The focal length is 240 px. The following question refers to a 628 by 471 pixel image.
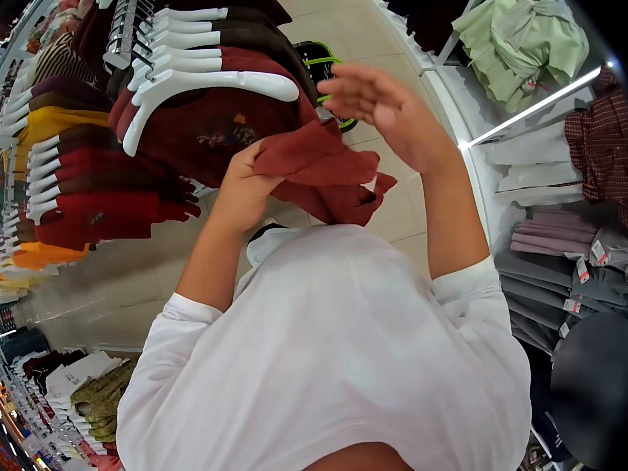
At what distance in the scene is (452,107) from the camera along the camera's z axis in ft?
3.436

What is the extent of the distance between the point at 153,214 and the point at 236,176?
633mm

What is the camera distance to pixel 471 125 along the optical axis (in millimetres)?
1012

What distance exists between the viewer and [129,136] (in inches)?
13.24

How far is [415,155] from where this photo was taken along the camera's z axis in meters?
0.230

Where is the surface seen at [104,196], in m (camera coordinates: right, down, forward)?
(-0.614, -0.125, 0.506)

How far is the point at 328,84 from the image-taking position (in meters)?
0.216

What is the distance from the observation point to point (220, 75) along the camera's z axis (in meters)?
0.287

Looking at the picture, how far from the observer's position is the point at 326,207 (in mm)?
355

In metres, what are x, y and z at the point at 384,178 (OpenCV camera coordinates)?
(0.209, -0.166, 0.676)

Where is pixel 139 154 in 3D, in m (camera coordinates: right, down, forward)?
(-0.455, -0.224, 0.487)

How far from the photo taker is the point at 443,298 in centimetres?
28.2

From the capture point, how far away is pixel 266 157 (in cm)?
20.6

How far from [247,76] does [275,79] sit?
1.77 inches

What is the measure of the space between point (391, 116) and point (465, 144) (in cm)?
129.1

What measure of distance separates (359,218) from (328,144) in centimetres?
31.4

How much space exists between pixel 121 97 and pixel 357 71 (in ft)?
1.449
